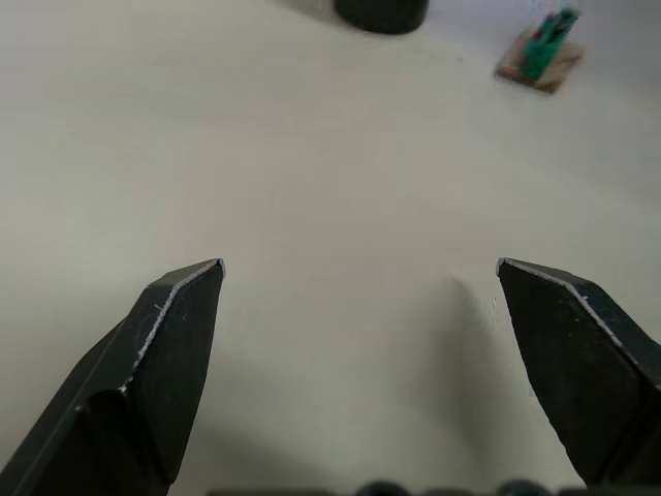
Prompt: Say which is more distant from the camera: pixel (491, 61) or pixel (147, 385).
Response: pixel (491, 61)

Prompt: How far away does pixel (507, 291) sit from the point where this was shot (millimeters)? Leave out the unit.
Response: 96

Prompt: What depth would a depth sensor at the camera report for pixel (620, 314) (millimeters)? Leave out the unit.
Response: 66

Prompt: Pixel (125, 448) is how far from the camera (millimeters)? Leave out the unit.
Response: 59

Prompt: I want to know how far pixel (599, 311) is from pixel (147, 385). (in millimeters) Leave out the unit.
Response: 73

